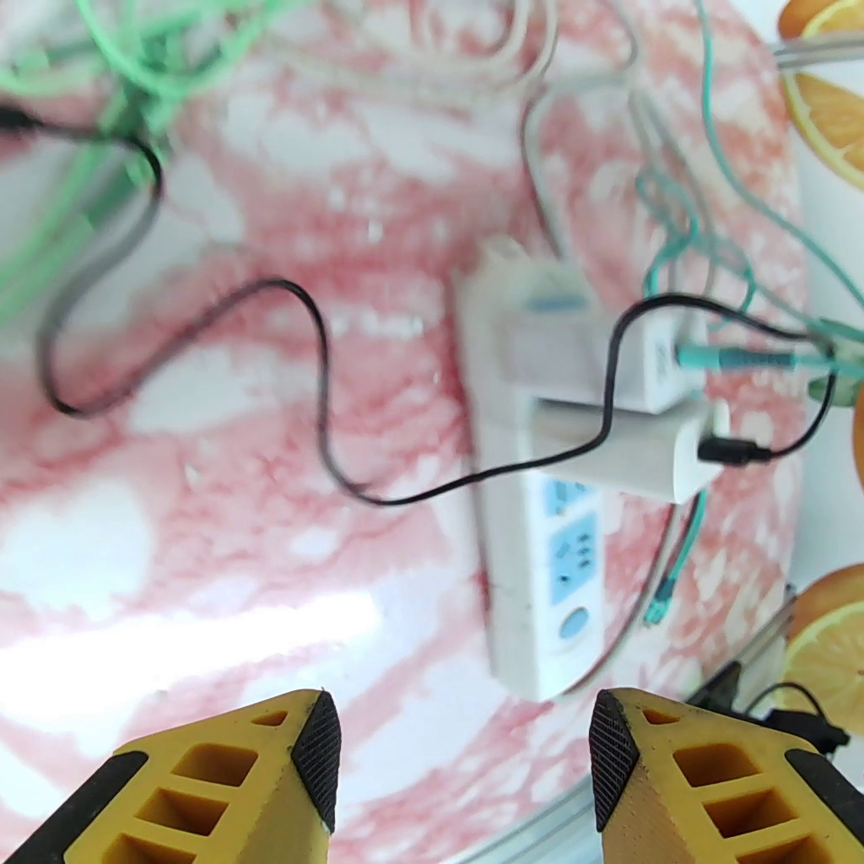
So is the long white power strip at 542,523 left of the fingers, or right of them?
right
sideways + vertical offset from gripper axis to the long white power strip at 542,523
42 mm right and 49 mm down
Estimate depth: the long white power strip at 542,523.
221 mm
